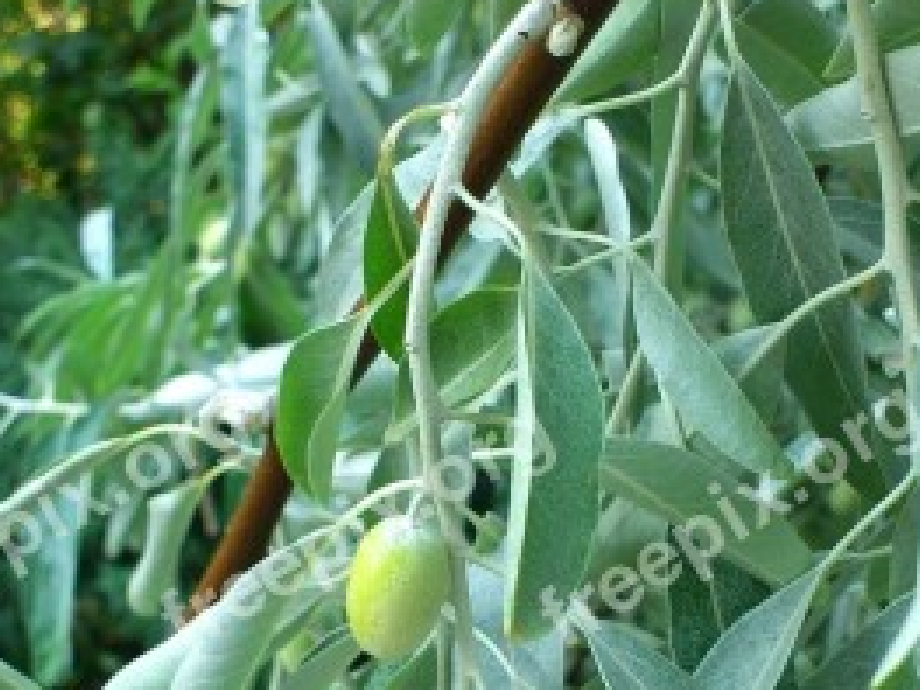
For my lab report, what is the width of the unripe olive near [397, 586]? Answer in centimetres.
-> 1.1 cm.
Give me the longest visible dimension of the unripe olive near [397, 586]. Answer in centimetres.
-> 1.6 cm.
